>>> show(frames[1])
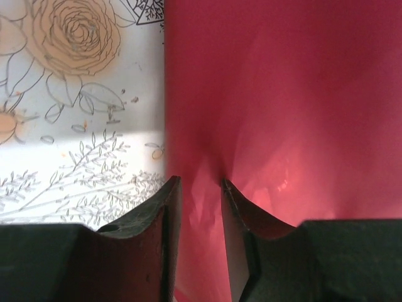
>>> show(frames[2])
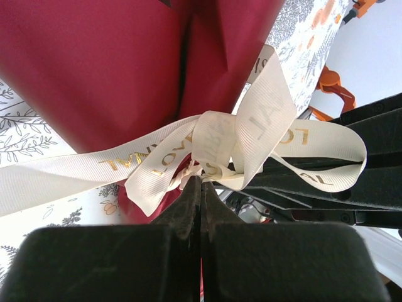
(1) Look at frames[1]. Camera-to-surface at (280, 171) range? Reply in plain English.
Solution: I'd estimate 183 mm.
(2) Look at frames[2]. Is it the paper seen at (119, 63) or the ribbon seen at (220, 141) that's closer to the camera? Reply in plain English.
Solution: The nearer one is the paper.
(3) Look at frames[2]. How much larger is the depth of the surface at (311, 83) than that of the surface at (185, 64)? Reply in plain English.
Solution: Around 413 mm, I think.
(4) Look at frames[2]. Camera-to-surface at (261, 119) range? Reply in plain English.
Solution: 125 mm, roughly.
